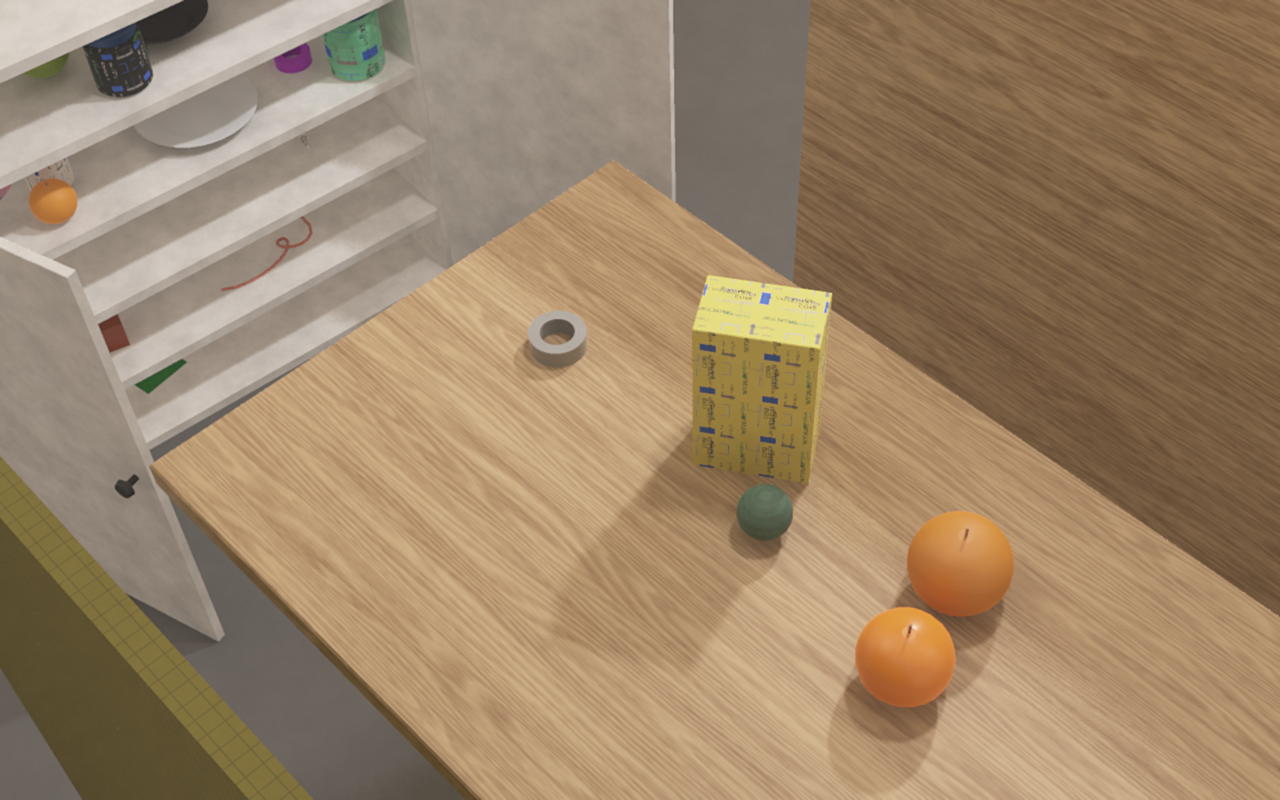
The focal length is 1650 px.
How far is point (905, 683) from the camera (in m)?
1.205
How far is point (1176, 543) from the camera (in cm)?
182.8
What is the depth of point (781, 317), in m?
1.281
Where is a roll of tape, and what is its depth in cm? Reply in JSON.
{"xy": [561, 351], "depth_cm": 146.9}
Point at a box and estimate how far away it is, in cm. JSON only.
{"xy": [758, 377], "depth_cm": 130.0}
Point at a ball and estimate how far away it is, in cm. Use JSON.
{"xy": [764, 512], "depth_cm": 132.0}
